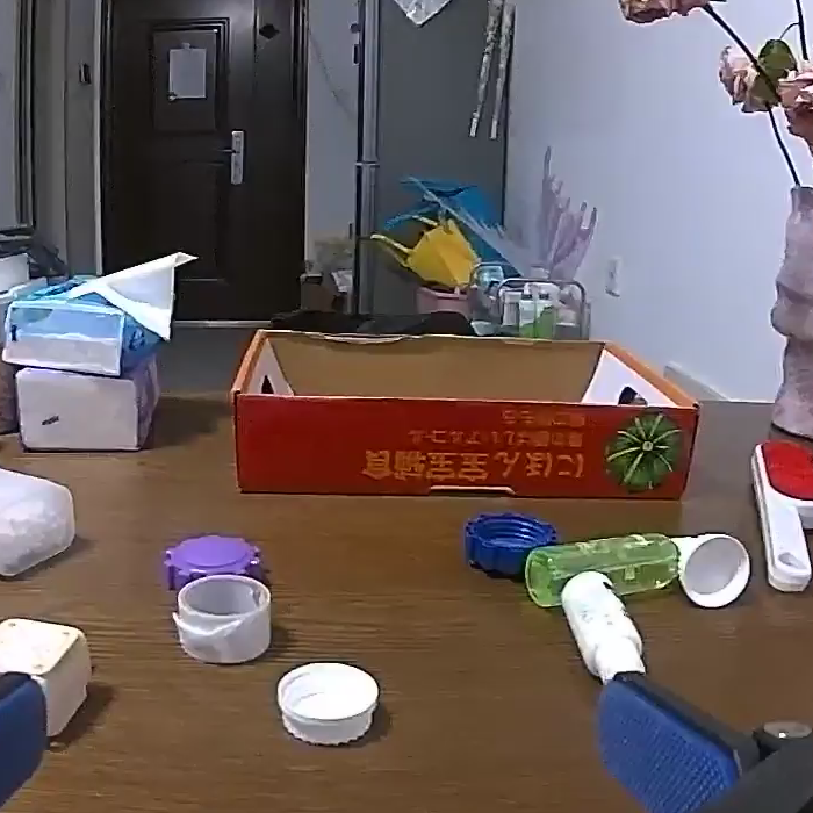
(1) Which way should I push the purple lid to get it farther from the blue cap located at (499, 542): right or left, from the camera's view?
Solution: Left
(2) In photo terms, if a rope tied to the purple lid is pulled leftwards, does the purple lid move toward the centre or away from the centre?
Solution: Away from the centre
(3) Always grabbing the rightmost remaining item in view, which of the green bottle located at (641, 563) or the white cap located at (325, 699) gets picked second?
Solution: The white cap
(4) If you packed items into a bag while scanning the picture left to right, would the white cap located at (325, 699) go in after the blue cap located at (499, 542)?
Solution: No
